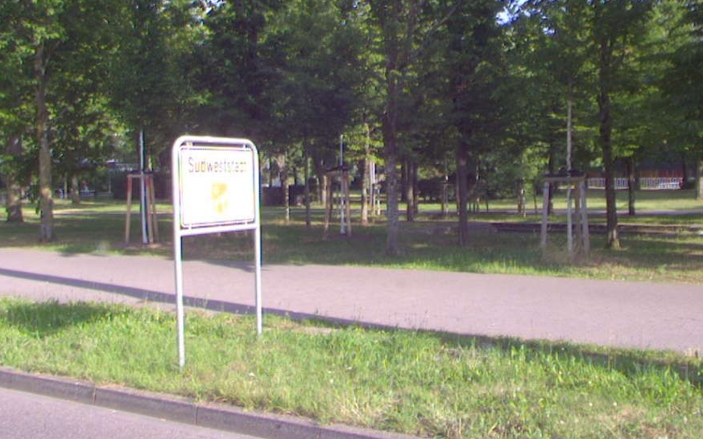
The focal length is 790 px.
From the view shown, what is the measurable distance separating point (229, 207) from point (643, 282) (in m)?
5.54

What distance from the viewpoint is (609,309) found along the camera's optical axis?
7966mm

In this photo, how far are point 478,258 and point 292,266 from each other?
2876 mm

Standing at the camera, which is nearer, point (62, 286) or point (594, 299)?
point (594, 299)

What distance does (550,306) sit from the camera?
8.18m

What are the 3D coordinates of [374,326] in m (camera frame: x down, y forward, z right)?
(0.95, 7.35, 0.21)

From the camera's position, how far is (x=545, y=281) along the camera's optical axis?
385 inches

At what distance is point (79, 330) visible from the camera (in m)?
7.55

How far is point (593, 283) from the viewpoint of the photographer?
376 inches

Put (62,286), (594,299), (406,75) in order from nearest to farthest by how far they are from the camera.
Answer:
(594,299)
(62,286)
(406,75)

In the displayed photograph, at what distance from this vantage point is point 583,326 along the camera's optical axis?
23.6ft

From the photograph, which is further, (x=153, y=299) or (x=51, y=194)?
(x=51, y=194)

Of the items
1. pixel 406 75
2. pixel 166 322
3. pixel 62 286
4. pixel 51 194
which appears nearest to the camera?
pixel 166 322

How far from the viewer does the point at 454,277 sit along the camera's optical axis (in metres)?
10.3

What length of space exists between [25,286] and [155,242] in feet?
19.9

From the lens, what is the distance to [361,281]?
10220 mm

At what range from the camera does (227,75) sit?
45.0 feet

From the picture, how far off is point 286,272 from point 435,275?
2.14 metres

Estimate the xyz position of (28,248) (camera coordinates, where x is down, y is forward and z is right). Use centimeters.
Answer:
(56, 1629, -668)

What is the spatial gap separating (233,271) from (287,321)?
13.7 feet

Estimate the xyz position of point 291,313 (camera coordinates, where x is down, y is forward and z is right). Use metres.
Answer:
(0.93, 8.12, -0.62)

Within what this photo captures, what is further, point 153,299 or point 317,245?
point 317,245

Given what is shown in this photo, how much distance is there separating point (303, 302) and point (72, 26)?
447 inches
